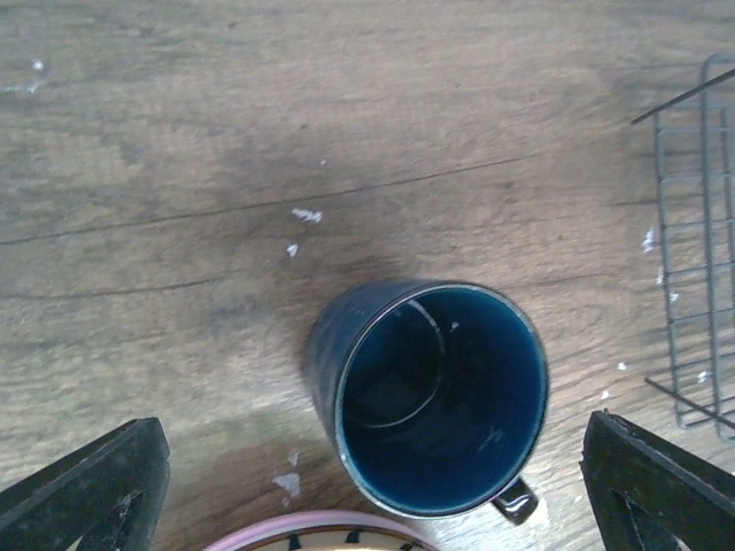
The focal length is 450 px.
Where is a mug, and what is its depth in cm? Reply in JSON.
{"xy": [427, 373], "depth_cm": 24.9}
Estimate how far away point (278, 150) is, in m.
0.227
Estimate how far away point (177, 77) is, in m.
0.212
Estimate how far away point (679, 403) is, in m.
0.318
